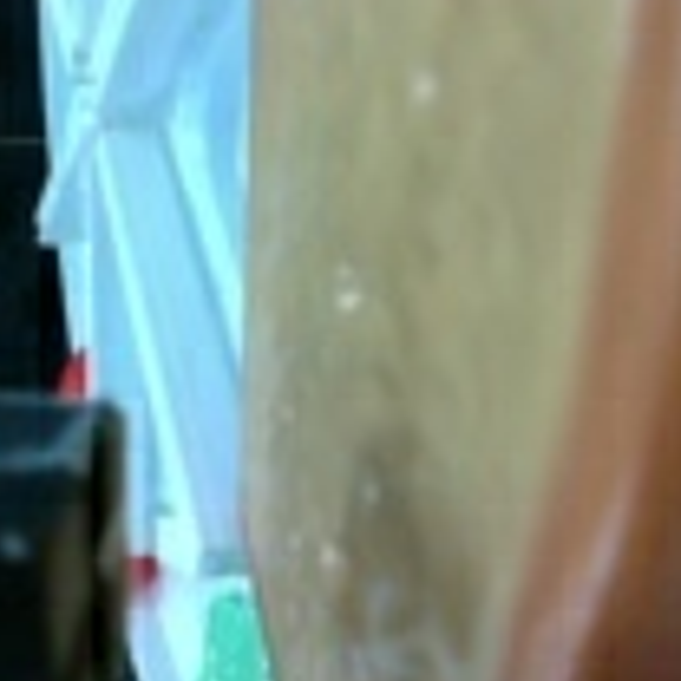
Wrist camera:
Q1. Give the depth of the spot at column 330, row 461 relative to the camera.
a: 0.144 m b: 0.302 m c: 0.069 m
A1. c

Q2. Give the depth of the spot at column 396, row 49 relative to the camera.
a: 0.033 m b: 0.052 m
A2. b

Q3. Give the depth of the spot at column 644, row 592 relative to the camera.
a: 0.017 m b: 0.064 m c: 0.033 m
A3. c

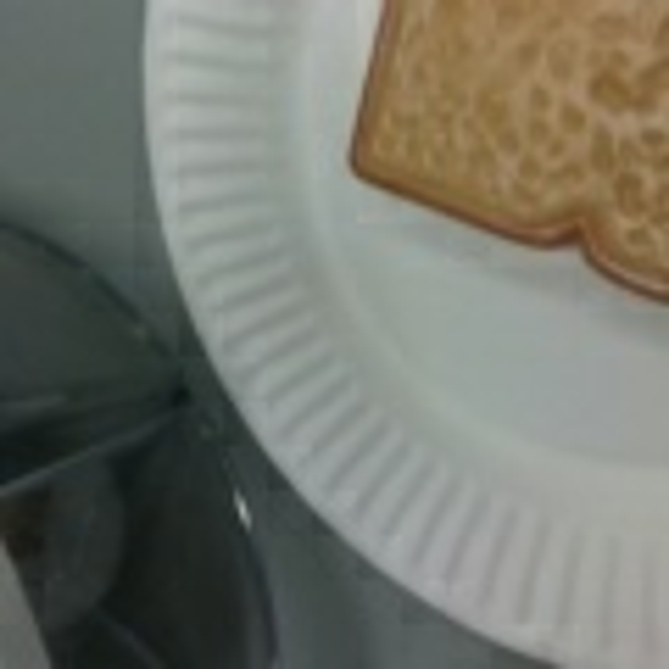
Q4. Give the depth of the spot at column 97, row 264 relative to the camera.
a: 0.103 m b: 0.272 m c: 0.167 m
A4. b

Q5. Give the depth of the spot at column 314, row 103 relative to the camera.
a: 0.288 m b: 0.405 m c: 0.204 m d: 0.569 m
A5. c

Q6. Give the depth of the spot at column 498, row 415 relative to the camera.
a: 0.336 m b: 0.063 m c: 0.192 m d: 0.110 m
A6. c

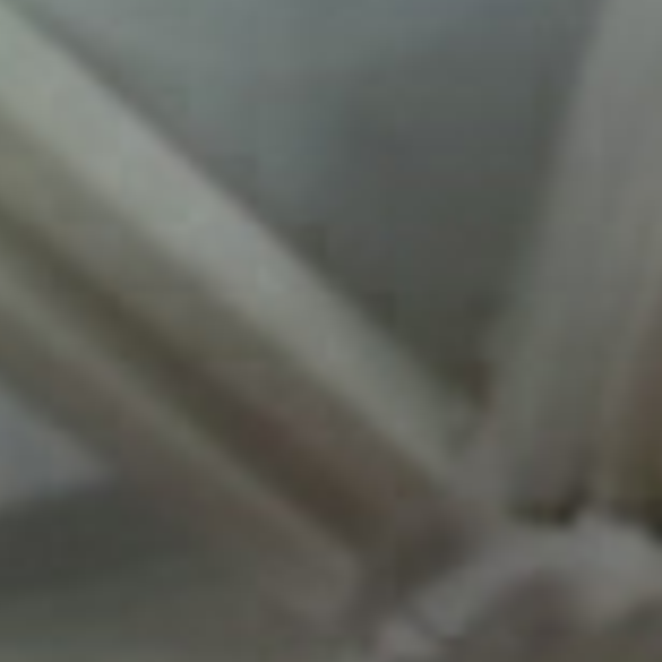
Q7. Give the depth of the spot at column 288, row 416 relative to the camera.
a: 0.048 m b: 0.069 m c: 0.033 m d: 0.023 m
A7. a

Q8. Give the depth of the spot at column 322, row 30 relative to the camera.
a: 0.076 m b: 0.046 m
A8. b

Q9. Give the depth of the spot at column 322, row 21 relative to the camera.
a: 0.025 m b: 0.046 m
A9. b

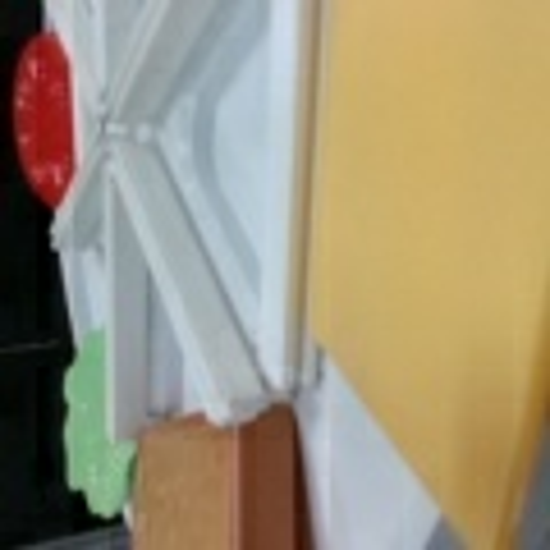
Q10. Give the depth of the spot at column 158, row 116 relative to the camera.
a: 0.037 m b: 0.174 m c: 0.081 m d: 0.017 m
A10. b

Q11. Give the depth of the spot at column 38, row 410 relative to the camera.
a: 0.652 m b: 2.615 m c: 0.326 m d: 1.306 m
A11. a

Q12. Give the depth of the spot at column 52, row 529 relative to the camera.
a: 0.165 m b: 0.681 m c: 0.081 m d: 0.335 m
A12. b

